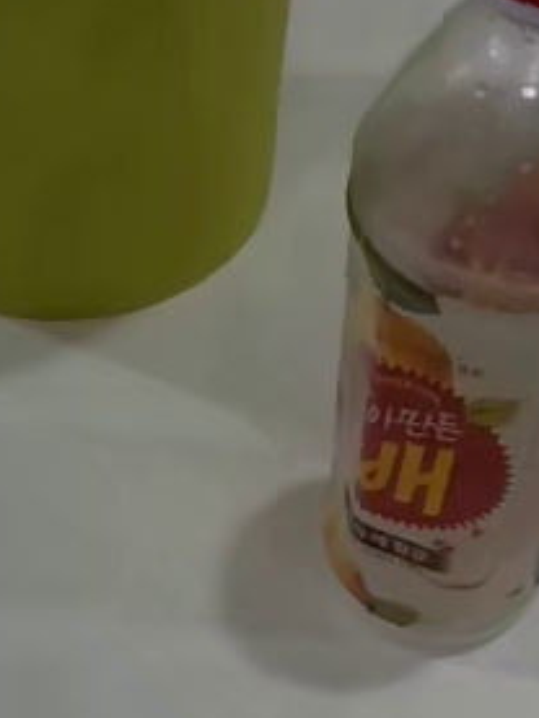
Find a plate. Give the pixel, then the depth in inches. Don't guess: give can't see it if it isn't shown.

can't see it

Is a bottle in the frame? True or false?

true

